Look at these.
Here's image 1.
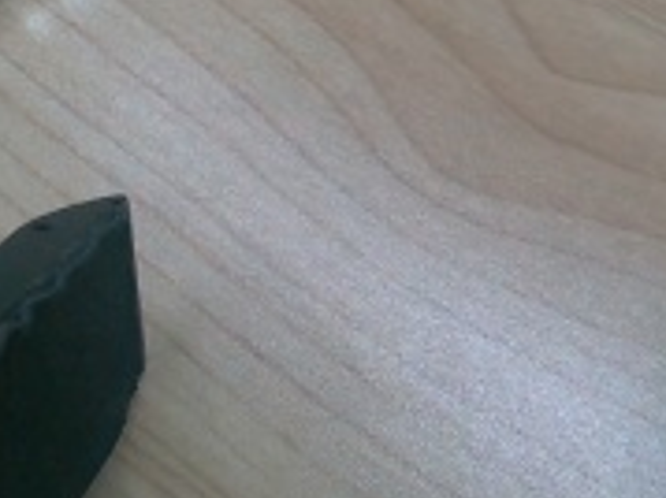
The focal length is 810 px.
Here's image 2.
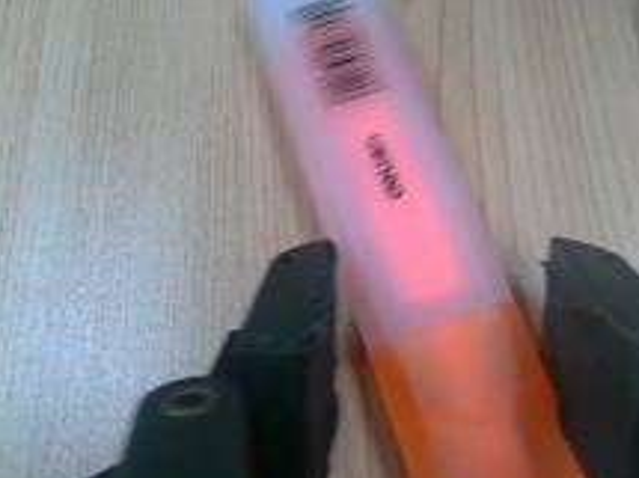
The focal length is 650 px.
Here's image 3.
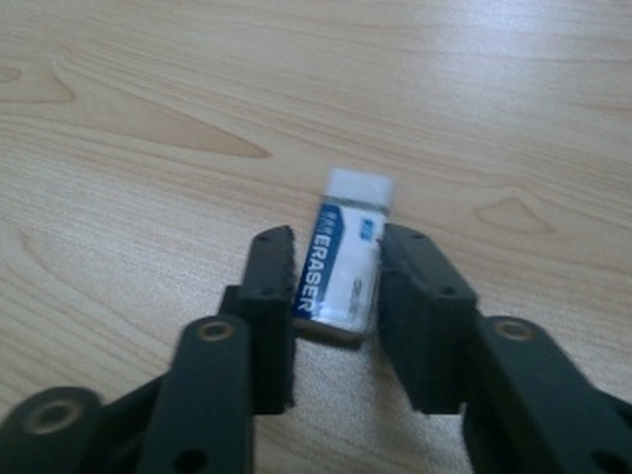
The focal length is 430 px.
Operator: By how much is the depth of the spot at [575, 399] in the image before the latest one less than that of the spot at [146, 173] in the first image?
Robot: 4.1 cm
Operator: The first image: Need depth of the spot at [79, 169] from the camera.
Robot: Around 11.8 cm
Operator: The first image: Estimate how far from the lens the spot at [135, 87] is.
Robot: Around 12.4 cm
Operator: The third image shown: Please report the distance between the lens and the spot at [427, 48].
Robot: Around 15.2 cm
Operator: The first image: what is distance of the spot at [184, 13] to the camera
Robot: Around 12.9 cm
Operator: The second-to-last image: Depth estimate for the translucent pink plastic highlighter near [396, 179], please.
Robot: Around 10.8 cm
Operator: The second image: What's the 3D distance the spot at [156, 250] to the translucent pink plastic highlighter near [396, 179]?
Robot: Around 4.7 cm
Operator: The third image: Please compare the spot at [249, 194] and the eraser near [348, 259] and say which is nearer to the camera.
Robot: The eraser near [348, 259]
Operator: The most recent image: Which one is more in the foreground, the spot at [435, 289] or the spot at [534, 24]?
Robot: The spot at [435, 289]
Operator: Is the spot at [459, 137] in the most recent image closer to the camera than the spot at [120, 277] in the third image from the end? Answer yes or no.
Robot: No
